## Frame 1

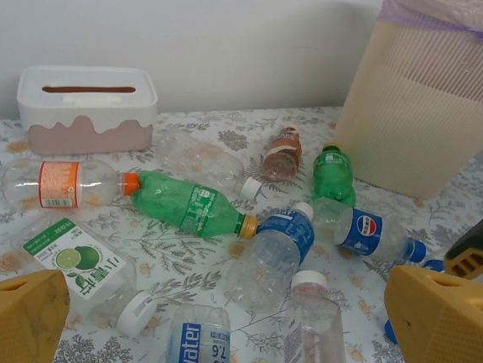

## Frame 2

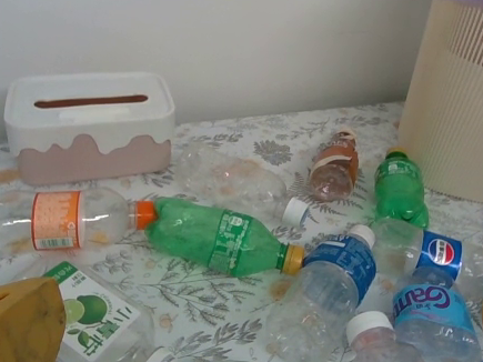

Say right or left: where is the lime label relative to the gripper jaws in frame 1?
left

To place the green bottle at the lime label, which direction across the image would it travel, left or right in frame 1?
left

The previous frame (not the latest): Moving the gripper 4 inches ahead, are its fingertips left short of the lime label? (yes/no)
yes

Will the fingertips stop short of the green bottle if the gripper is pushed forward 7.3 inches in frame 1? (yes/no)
yes

